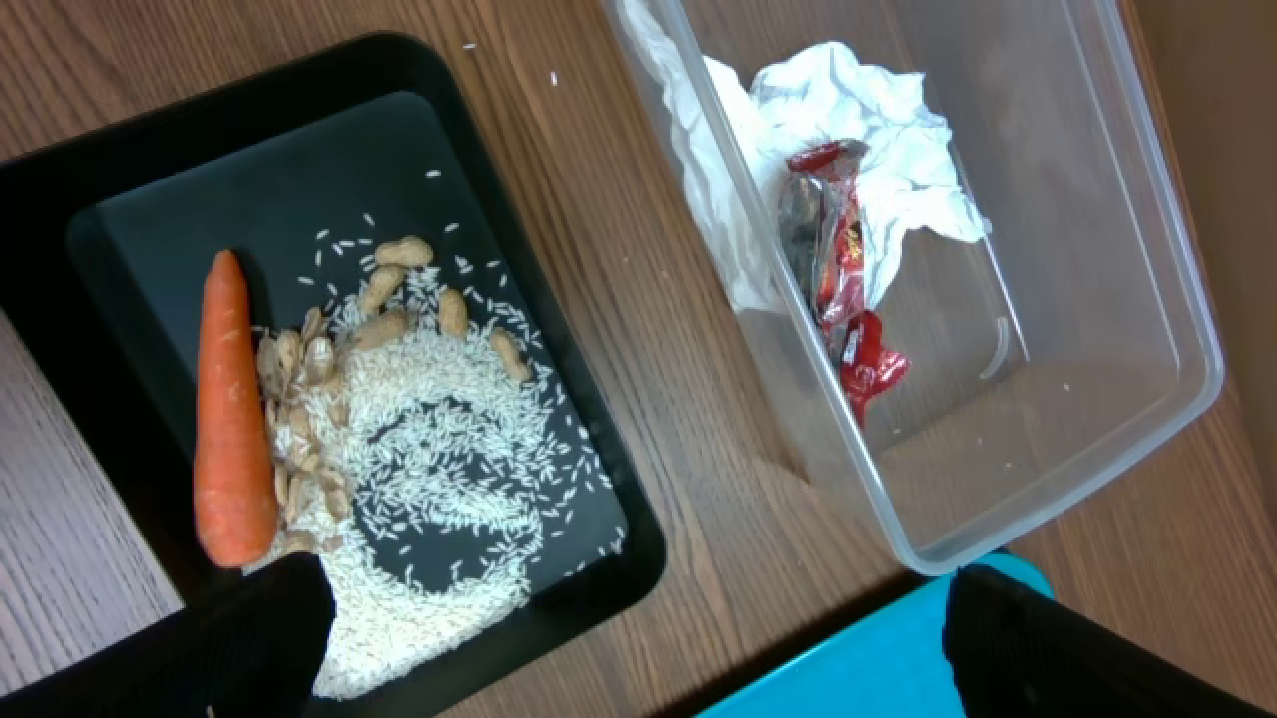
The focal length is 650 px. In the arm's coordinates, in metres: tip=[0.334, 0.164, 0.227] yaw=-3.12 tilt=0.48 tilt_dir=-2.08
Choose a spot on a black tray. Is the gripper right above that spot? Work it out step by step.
Black tray: pixel (122, 387)
Going straight down, the gripper lands at: (518, 408)
Gap right in the picture ~ -0.168 m
Gap up in the picture ~ 0.012 m
Picture right, in the arm's axes = (cos(yaw), sin(yaw)) = (cos(-3.12), sin(-3.12)) = (-1.000, -0.022)
Picture up, in the arm's axes = (-sin(yaw), cos(yaw)) = (0.022, -1.000)
Move = gap right * picture right + gap up * picture up = -0.168 * (-1.000, -0.022) + 0.012 * (0.022, -1.000) = (0.168, -0.008) m
New position = tip + move = (0.334, 0.164) + (0.168, -0.008) = (0.502, 0.156) m
Length of the move = sqrt(0.168**2 + (-0.008)**2) = 0.168 m
Lined up (within 0.02 m)? 0.168 >= 0.02, so no
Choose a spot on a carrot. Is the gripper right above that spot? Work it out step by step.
Carrot: pixel (236, 509)
Going straight down, the gripper lands at: (518, 408)
Gap right in the picture ~ -0.118 m
Gap up in the picture ~ -0.038 m
Picture right, in the arm's axes = (cos(yaw), sin(yaw)) = (cos(-3.12), sin(-3.12)) = (-1.000, -0.022)
Picture up, in the arm's axes = (-sin(yaw), cos(yaw)) = (0.022, -1.000)
Move = gap right * picture right + gap up * picture up = -0.118 * (-1.000, -0.022) + (-0.038) * (0.022, -1.000) = (0.117, 0.041) m
New position = tip + move = (0.334, 0.164) + (0.117, 0.041) = (0.451, 0.205) m
Length of the move = sqrt(0.117**2 + 0.041**2) = 0.124 m
Lined up (within 0.02 m)? 0.124 >= 0.02, so no
